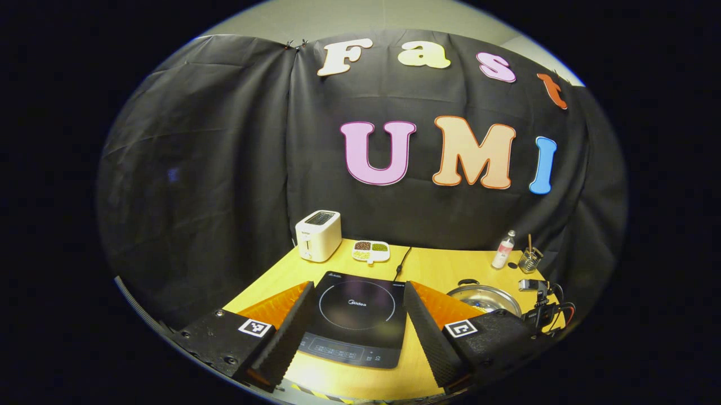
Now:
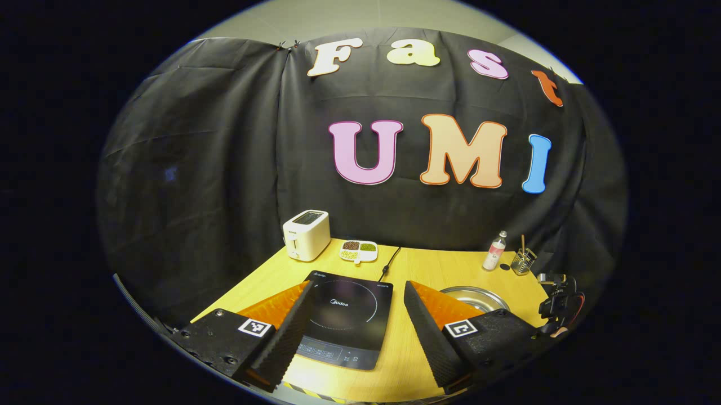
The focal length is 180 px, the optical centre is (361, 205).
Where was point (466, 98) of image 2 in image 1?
[476, 100]
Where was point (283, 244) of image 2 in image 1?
[292, 245]
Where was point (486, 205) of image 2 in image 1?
[495, 205]
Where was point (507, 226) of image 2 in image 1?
[515, 226]
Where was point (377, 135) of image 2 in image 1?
[389, 136]
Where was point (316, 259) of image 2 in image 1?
[329, 259]
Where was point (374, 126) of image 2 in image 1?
[387, 127]
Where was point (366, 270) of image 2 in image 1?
[380, 270]
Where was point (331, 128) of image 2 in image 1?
[343, 128]
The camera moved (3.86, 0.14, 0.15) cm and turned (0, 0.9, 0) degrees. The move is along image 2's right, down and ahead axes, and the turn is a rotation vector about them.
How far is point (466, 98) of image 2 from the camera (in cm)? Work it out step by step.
In image 1: (476, 100)
Lens distortion: too large to triangulate
Depth by eye ≈ 49.5 cm
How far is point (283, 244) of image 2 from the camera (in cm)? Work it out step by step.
In image 1: (292, 245)
Lens distortion: too large to triangulate
Depth by eye ≈ 91.1 cm
